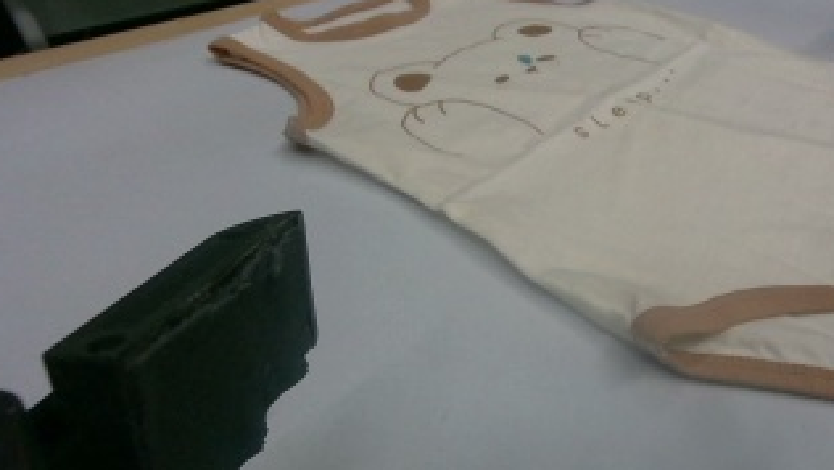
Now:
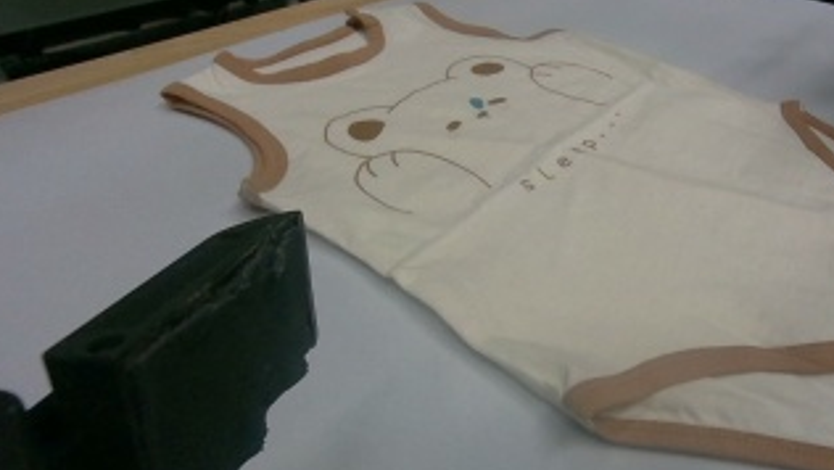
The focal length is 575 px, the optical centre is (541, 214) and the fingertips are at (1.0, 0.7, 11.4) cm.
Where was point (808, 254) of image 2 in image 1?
out of view
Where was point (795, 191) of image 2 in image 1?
out of view
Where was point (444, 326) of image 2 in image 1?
[499, 257]
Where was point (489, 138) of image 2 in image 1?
[539, 90]
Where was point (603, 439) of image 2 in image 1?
[676, 371]
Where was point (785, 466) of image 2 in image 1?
out of view
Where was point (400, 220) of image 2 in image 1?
[449, 161]
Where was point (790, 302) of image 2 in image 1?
out of view
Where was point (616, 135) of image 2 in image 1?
[671, 90]
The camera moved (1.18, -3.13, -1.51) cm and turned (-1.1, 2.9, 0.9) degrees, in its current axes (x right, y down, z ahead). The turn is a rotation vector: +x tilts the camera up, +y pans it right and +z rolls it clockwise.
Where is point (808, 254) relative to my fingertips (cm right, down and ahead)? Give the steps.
Same point in image 1: out of view, so can't triangulate
Estimated depth ≈ 26.7 cm
Right of the camera = (x − centre x) × depth / focal length = (808 − 541) × 26.7 / 575 = 12.4 cm
Down from the camera = (y − centre y) × depth / focal length = (254 − 214) × 26.7 / 575 = 1.9 cm
From the fingertips = (right, down, depth) − fingertips = (12.4, 1.9, 26.7) − (1.0, 0.7, 11.4) = (11.4, 1.2, 15.3) cm
Is that point where the fingertips would close? no
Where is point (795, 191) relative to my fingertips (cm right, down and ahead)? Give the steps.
Same point in image 1: out of view, so can't triangulate
Estimated depth ≈ 30.7 cm
Right of the camera = (x − centre x) × depth / focal length = (795 − 541) × 30.7 / 575 = 13.6 cm
Down from the camera = (y − centre y) × depth / focal length = (191 − 214) × 30.7 / 575 = -1.2 cm
From the fingertips = (right, down, depth) − fingertips = (13.6, -1.2, 30.7) − (1.0, 0.7, 11.4) = (12.6, -1.9, 19.3) cm
Is that point where the fingertips would close? no
